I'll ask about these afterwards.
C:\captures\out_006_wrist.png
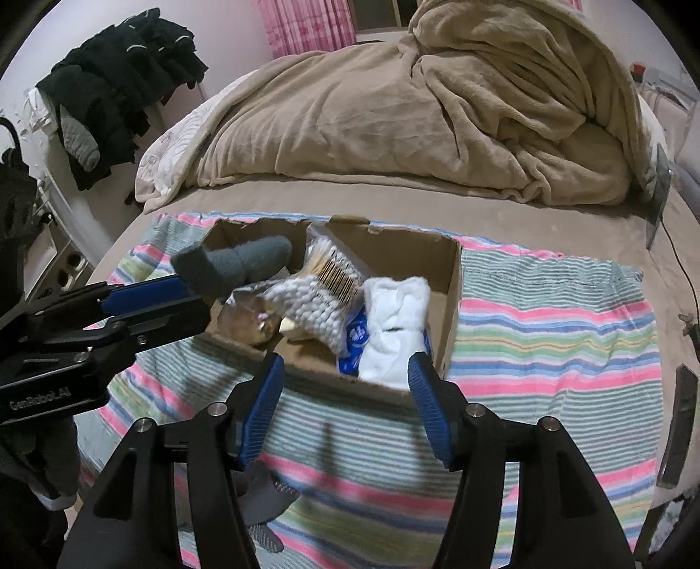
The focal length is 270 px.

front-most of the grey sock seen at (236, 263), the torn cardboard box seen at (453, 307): the torn cardboard box
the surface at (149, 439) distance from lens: 56 millimetres
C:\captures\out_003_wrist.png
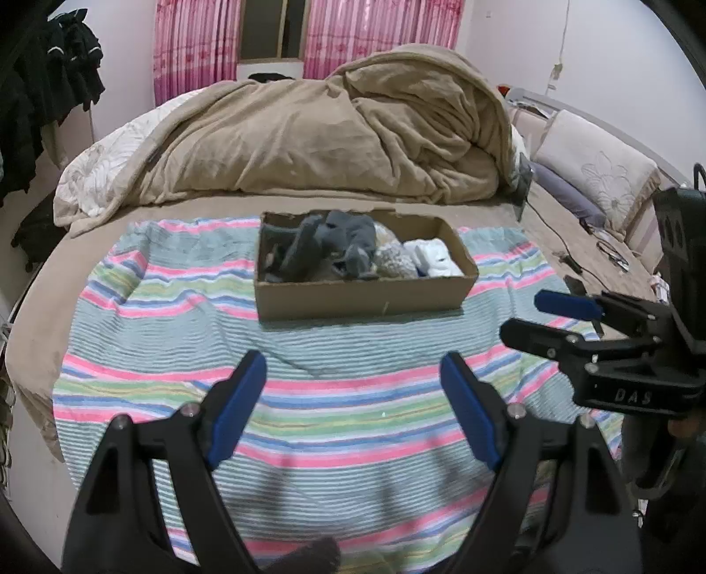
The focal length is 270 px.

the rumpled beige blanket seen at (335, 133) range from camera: 502 millimetres
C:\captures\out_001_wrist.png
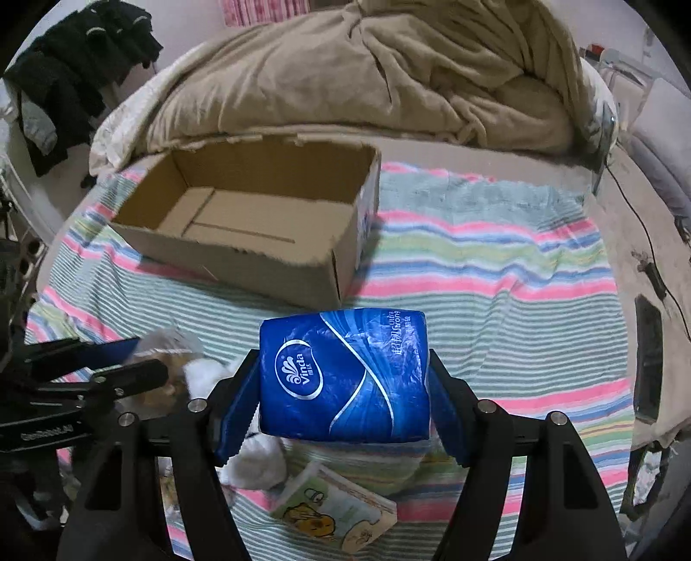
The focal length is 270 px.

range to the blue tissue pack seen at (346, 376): 96 millimetres
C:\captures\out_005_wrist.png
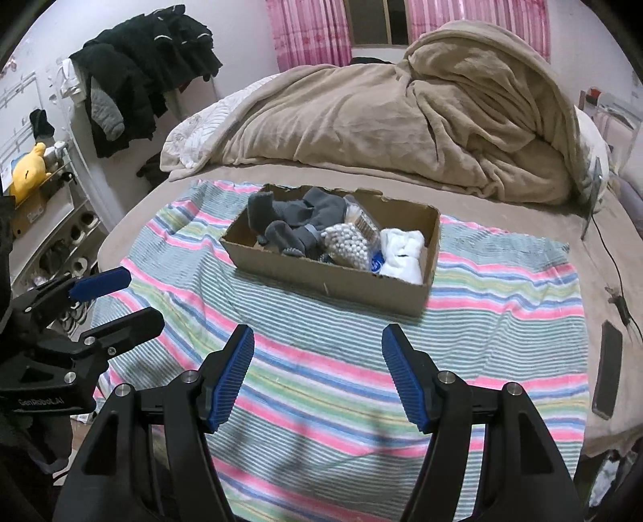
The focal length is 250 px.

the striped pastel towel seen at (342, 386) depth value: 237 millimetres
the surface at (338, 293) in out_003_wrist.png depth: 271 millimetres
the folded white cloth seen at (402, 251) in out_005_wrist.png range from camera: 254 millimetres
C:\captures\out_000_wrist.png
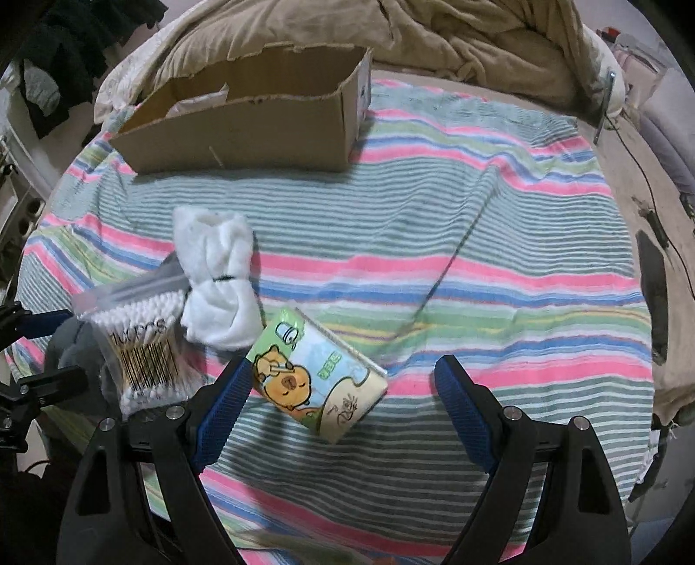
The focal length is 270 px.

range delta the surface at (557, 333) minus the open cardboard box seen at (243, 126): -43 millimetres
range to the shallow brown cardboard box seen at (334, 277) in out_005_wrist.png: 254 millimetres
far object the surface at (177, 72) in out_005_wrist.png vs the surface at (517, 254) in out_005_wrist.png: the surface at (177, 72) in out_005_wrist.png
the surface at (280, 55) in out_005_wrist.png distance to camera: 2161 millimetres
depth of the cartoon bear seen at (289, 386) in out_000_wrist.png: 118 millimetres
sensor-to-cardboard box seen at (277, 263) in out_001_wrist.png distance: 142 millimetres
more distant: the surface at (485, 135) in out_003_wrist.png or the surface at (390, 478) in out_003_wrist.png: the surface at (485, 135) in out_003_wrist.png
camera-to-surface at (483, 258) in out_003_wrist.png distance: 448 millimetres
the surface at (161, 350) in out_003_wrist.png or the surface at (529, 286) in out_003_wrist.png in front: the surface at (161, 350) in out_003_wrist.png
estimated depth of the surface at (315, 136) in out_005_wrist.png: 511 millimetres
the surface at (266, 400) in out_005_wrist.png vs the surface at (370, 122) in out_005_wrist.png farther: the surface at (370, 122) in out_005_wrist.png
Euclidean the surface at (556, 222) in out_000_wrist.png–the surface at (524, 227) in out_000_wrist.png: 36 millimetres
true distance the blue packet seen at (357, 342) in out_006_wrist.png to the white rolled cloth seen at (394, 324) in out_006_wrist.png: 37 millimetres
